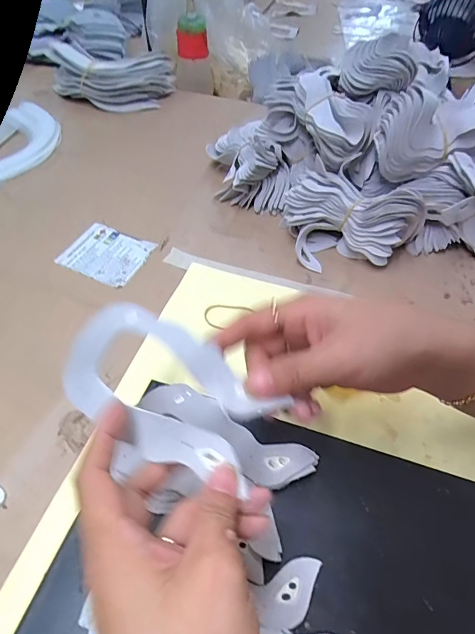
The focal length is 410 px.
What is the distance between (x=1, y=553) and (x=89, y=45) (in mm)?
852

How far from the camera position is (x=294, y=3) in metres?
1.063

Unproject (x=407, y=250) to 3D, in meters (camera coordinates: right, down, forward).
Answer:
(0.194, -0.076, 0.466)

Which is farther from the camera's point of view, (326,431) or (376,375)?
(326,431)

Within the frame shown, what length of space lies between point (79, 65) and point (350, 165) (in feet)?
1.507

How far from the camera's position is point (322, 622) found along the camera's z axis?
243mm

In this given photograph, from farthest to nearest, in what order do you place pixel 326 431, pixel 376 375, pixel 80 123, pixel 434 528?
pixel 80 123 → pixel 326 431 → pixel 434 528 → pixel 376 375

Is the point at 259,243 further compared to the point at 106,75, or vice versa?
the point at 106,75

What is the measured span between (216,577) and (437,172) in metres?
0.413

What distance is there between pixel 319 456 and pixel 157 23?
715 mm

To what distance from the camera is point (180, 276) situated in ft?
1.438

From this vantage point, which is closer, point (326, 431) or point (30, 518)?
point (30, 518)

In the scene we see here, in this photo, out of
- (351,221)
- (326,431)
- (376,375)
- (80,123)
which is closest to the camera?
(376,375)

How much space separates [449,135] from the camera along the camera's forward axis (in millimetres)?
396

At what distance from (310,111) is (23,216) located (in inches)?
13.92

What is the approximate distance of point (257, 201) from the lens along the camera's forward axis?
500mm

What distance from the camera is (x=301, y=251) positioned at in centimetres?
45.1

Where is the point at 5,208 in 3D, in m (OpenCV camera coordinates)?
(-0.282, -0.132, 0.497)

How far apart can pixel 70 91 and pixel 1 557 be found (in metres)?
0.655

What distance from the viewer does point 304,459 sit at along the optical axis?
287 millimetres

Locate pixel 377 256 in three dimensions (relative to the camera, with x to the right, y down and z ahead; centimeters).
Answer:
(14.7, -6.4, 43.2)

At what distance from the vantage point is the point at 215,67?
28.09 inches

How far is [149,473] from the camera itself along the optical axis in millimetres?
216
